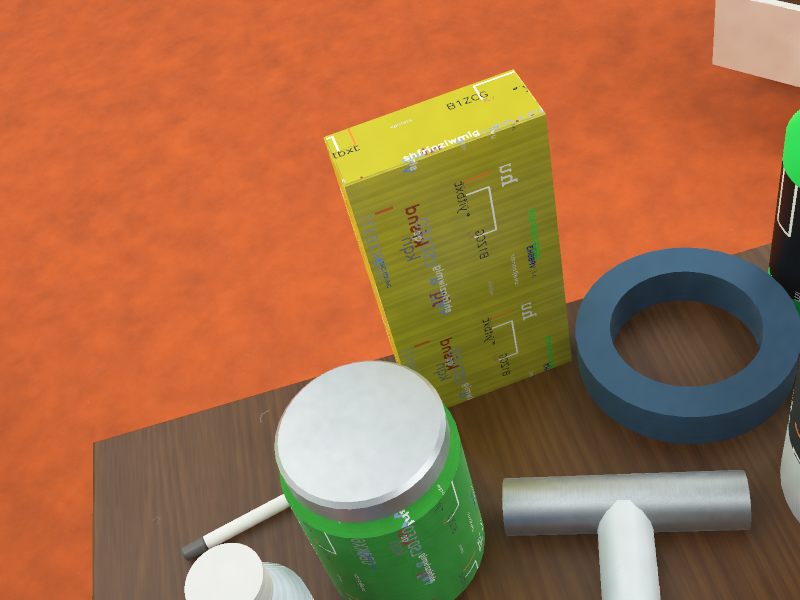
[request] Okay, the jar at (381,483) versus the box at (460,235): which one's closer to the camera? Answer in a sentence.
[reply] Comparing how far the jar at (381,483) and the box at (460,235) are from the camera, the nearer is the jar.
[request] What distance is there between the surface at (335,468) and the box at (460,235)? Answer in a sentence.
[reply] Measured point to point, the surface at (335,468) and the box at (460,235) are 12.1cm apart.
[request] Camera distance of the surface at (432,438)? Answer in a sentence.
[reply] The range from the camera to the surface at (432,438) is 39.1cm.
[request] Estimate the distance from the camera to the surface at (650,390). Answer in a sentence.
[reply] The range from the camera to the surface at (650,390) is 48.2cm.
